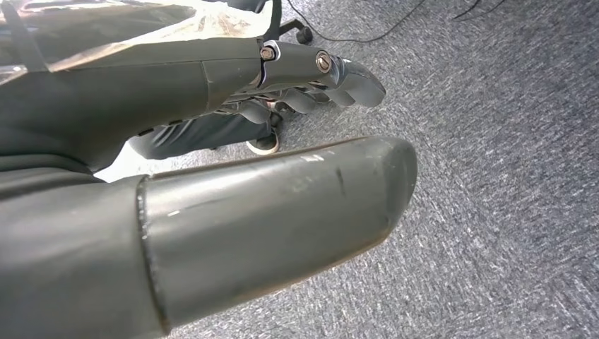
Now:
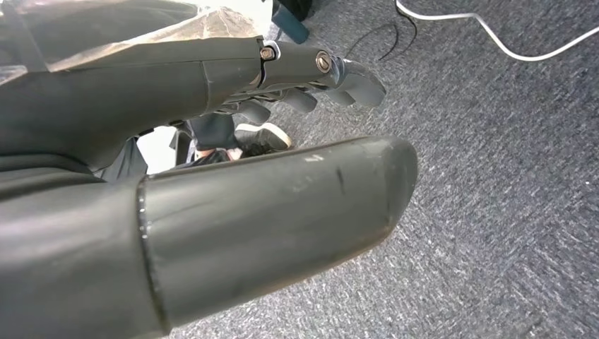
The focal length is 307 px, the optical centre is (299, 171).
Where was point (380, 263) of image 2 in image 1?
[408, 240]
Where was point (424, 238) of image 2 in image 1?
[463, 224]
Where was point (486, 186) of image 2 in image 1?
[551, 184]
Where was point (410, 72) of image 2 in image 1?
[489, 38]
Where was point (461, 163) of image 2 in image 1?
[527, 153]
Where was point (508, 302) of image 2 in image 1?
[545, 311]
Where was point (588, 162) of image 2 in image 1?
out of view
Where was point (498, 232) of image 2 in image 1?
[553, 236]
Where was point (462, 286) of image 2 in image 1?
[495, 282]
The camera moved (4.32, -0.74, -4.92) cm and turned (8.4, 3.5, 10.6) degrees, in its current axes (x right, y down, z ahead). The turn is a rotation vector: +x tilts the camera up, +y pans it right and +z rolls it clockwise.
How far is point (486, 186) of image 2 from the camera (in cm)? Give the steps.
Same point in image 1: (551, 184)
Lens distortion: small
With the camera's turn undone = (551, 184) rotated by (-8.4, -3.5, -10.6) degrees = (525, 184)
Disparity in x = 525 - 486 = 39 px
Pixels from centre = 525 - 299 = 226 px
Depth = (focal length * move right - pixels from centre * move ahead) / disparity = (307 * 4.32 - 226 * (-4.92)) / 39 = (1326.24 - (-1111.92)) / 39 = 2438.16 / 39 = 62.5 cm
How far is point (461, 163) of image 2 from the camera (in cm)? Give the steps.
Same point in image 1: (527, 153)
Lens distortion: small
With the camera's turn undone = (527, 153) rotated by (-8.4, -3.5, -10.6) degrees = (495, 160)
Disparity in x = 495 - 461 = 34 px
Pixels from centre = 495 - 299 = 196 px
Depth = (focal length * move right - pixels from centre * move ahead) / disparity = (307 * 4.32 - 196 * (-4.92)) / 34 = (1326.24 - (-964.32)) / 34 = 2290.56 / 34 = 67.4 cm
